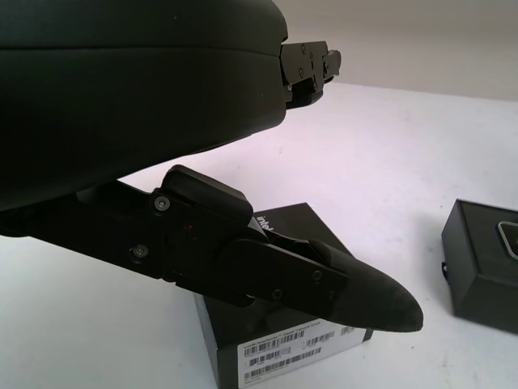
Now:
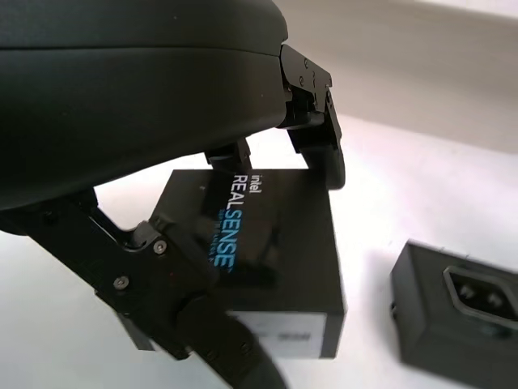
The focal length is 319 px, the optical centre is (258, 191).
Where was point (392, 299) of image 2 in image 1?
[443, 259]
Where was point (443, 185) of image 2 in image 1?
[501, 147]
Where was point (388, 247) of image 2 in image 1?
[438, 210]
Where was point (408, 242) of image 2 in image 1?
[457, 201]
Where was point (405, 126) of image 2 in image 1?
[456, 92]
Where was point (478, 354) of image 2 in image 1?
out of view
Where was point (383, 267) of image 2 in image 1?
[432, 229]
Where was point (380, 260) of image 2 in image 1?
[429, 222]
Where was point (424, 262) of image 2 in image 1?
[474, 218]
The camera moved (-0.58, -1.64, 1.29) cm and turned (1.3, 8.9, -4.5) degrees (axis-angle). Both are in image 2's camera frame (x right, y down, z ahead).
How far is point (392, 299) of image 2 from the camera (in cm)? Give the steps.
In image 1: (443, 259)
Lens distortion: small
Corrected for the turn = (443, 259) rotated by (-1.3, -8.9, 4.5) degrees = (377, 273)
Shift in y = 273 − 299 = -26 px
Pixels from centre = 273 − 191 = 82 px
Depth = (focal length × move down − pixels from centre × move ahead) / shift = (319 × (-1.64) − 82 × 1.29) / (-26) = (-523.16 − 105.78) / (-26) = -628.94 / (-26) = 24.2 cm
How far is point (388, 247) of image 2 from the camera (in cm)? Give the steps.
In image 1: (438, 210)
Lens distortion: small
Corrected for the turn = (438, 210) rotated by (-1.3, -8.9, 4.5) degrees = (376, 227)
Shift in y = 227 − 247 = -20 px
Pixels from centre = 227 − 191 = 36 px
Depth = (focal length × move down − pixels from centre × move ahead) / shift = (319 × (-1.64) − 36 × 1.29) / (-20) = (-523.16 − 46.44) / (-20) = -569.6 / (-20) = 28.5 cm
